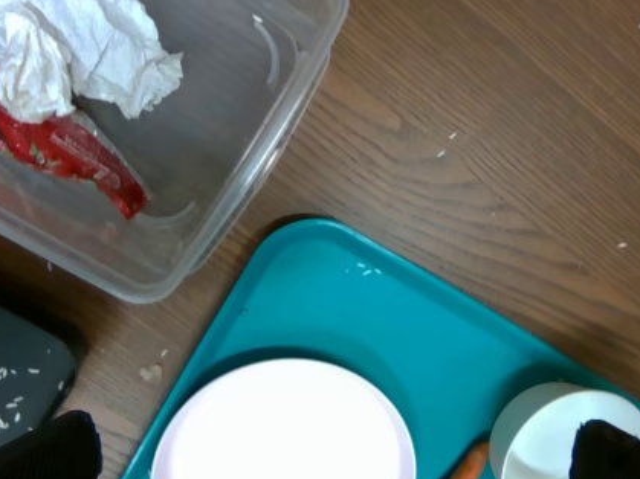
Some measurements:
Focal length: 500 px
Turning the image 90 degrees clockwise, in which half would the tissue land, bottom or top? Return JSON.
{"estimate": "top"}

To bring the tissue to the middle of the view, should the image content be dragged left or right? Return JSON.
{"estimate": "right"}

